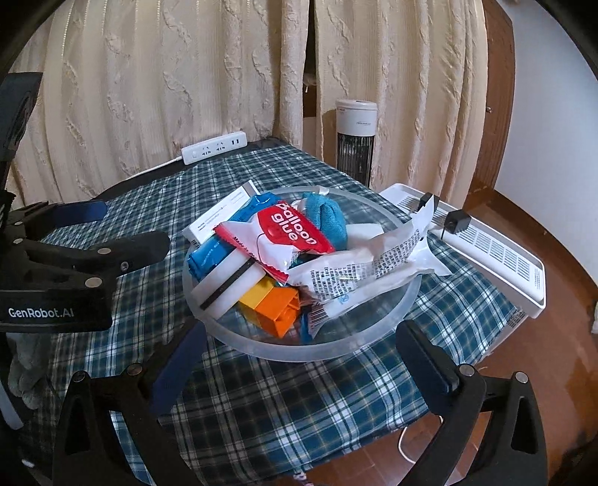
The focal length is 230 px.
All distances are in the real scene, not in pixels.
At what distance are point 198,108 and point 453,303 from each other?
2.212 ft

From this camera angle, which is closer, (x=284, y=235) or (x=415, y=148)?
(x=284, y=235)

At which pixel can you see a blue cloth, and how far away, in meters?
(329, 217), 0.199 meters

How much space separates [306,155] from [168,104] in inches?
15.69

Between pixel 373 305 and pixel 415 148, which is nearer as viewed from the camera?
pixel 373 305

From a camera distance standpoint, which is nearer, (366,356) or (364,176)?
(366,356)

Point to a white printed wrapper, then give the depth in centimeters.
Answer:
(366,269), 15.7 centimeters

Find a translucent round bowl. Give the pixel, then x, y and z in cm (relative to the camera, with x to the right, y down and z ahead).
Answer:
(299,351), at (0.0, 6.2, 13.5)

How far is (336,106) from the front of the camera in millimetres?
552

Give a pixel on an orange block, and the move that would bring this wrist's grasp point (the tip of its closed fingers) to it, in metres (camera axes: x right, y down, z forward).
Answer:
(277, 310), offset (-0.018, 0.005, 0.034)

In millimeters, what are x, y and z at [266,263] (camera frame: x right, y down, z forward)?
(-22, 6, 152)

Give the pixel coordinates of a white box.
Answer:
(221, 217)

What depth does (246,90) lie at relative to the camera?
500 mm

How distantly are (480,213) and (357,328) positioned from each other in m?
2.32

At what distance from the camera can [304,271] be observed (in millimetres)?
163

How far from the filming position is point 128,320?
0.19 metres

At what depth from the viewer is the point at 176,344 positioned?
7.6 centimetres

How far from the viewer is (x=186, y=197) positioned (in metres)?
0.38

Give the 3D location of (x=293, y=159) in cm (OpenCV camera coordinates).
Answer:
(-1.4, -20.2, 46.7)

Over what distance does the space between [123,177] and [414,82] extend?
100.2 cm

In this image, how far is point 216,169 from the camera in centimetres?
47.0

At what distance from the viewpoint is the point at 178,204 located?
363 millimetres

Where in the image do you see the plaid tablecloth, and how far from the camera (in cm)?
[262,404], 13.7 cm
